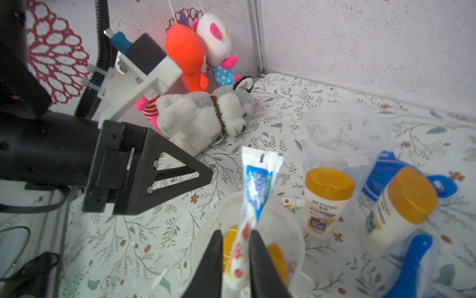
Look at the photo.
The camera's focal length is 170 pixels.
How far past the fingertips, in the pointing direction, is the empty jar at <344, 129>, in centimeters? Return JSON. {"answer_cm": 10.9}
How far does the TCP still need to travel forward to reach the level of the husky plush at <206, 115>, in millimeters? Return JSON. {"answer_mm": 298}
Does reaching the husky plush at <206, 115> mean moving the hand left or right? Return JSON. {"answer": "left"}
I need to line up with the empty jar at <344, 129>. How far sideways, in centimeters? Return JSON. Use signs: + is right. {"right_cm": 11.8}
